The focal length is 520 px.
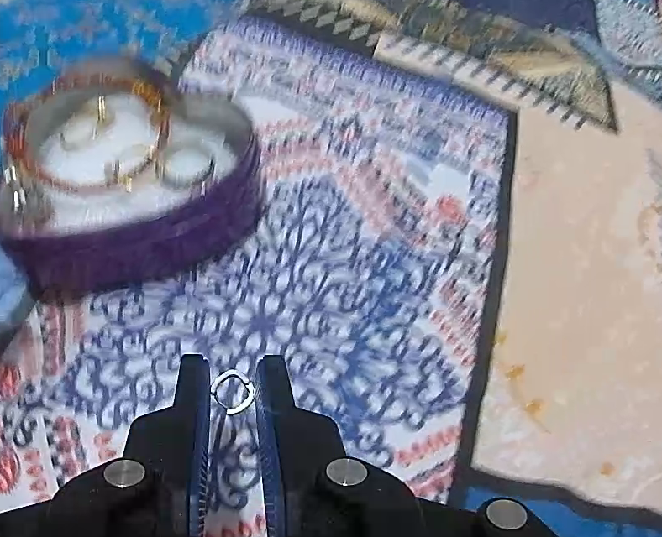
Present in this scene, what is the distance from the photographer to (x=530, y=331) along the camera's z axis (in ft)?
0.63

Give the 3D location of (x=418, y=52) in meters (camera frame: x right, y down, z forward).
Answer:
(0.054, -0.121, 0.277)

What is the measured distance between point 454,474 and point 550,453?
0.134 ft

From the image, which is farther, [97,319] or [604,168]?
[604,168]

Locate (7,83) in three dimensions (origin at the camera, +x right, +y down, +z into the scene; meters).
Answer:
(-0.171, -0.101, 0.228)

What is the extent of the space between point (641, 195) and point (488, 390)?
0.17 meters

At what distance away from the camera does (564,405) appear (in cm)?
17.7

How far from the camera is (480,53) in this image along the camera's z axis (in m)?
0.29

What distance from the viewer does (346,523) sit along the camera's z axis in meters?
0.07

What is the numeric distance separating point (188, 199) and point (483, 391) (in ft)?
0.39

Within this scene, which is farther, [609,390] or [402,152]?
[402,152]

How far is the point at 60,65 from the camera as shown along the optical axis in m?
0.25

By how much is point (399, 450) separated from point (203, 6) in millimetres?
307

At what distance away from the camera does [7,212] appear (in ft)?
0.51

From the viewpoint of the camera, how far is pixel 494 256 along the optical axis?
0.21m

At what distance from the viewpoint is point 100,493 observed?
0.226 ft

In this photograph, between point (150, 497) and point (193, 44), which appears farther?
point (193, 44)

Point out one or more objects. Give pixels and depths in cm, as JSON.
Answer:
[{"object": "bedspread", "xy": [324, 278], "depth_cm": 18.8}]
